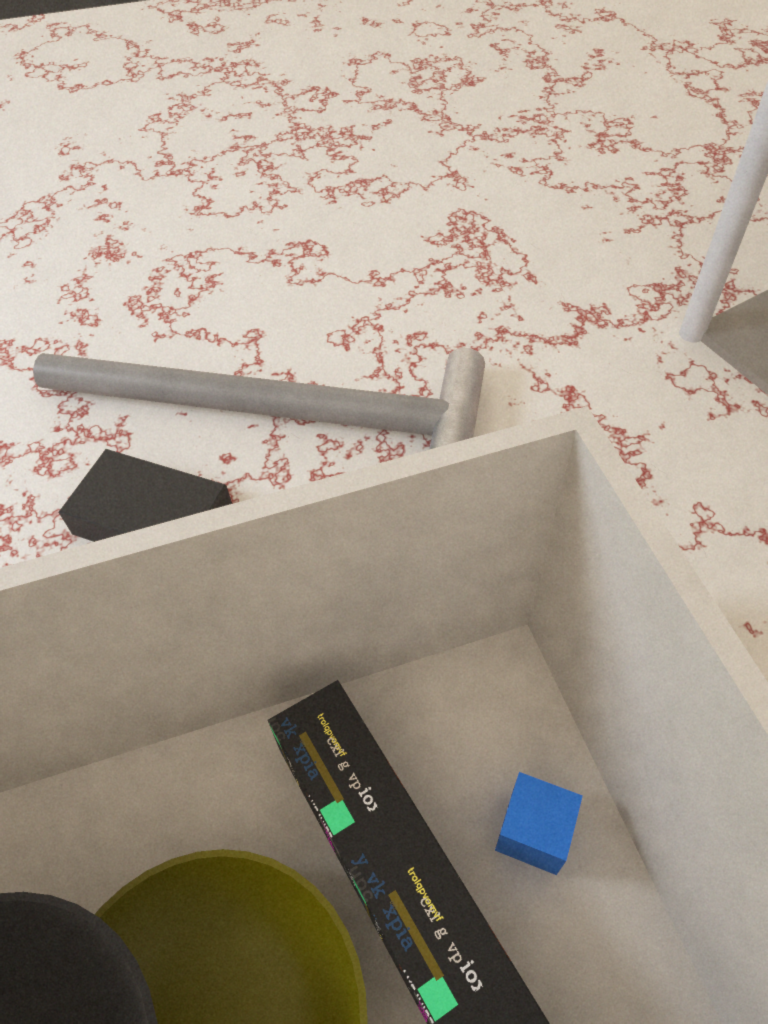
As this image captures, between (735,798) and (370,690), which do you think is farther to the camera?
(370,690)

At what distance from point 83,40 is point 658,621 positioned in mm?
932

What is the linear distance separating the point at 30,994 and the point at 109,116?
2.515ft

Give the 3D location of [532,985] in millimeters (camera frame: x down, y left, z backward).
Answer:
(208, -65, -353)

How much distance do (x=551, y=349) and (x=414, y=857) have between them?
378 millimetres

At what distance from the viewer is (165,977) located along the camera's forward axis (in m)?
0.355

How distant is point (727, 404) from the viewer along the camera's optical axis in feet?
1.808

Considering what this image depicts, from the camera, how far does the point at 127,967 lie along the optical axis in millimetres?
298

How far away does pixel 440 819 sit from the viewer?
0.395 meters

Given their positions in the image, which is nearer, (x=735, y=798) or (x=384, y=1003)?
(x=735, y=798)

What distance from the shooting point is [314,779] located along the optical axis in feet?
1.191

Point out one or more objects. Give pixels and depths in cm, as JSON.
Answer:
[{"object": "block", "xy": [539, 823], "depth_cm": 36.3}]

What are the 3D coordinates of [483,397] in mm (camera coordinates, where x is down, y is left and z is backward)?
(-80, -70, -562)

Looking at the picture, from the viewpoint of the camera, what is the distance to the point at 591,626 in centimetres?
36.1

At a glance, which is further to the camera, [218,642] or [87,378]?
[87,378]

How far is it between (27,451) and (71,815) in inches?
10.08

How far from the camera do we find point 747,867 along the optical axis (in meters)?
0.282

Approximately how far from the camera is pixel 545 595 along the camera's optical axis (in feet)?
1.348
